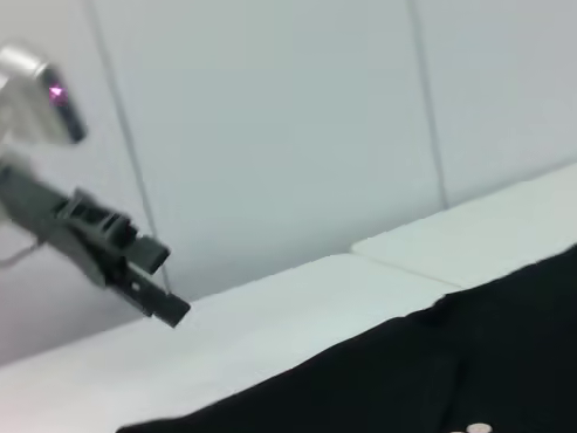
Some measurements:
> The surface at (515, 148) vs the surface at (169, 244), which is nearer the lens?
Looks like the surface at (169, 244).
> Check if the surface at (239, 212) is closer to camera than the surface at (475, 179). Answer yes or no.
yes
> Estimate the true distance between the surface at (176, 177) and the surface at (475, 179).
Looks like 43.1 cm.
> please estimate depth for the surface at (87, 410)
59.1 cm.
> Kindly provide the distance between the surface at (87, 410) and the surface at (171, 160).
Around 32.5 cm, point to point.
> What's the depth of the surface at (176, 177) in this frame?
Looks like 83.1 cm.
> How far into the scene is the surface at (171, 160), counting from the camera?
The depth is 82.5 cm.
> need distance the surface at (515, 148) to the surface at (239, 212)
Best guess: 42.7 cm.
